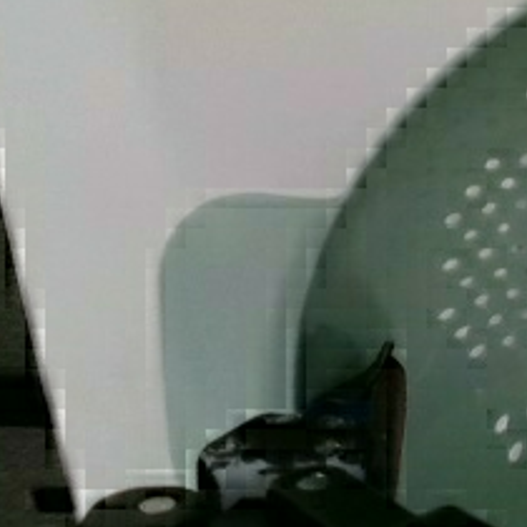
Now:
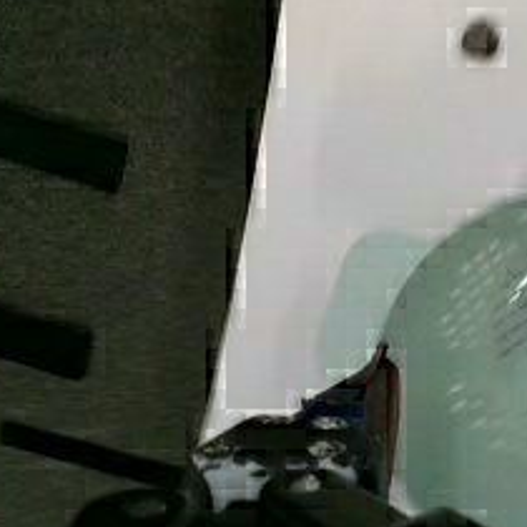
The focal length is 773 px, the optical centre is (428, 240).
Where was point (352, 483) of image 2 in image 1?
on the gripper
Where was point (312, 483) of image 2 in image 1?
on the gripper
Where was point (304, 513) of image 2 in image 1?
on the gripper
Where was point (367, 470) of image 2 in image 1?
on the gripper
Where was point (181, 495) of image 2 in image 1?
on the gripper
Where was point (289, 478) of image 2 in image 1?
on the gripper
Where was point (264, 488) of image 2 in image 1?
on the gripper
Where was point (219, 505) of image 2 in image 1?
on the gripper
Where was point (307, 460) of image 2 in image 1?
on the gripper
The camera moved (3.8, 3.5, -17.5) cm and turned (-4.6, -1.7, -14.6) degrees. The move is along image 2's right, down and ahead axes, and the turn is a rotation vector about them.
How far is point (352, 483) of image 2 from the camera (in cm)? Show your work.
Same point in image 1: it moves with the camera, so can't triangulate
Depth ≈ 10.3 cm
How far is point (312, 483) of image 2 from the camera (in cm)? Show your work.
Same point in image 1: it moves with the camera, so can't triangulate
Depth ≈ 10.1 cm
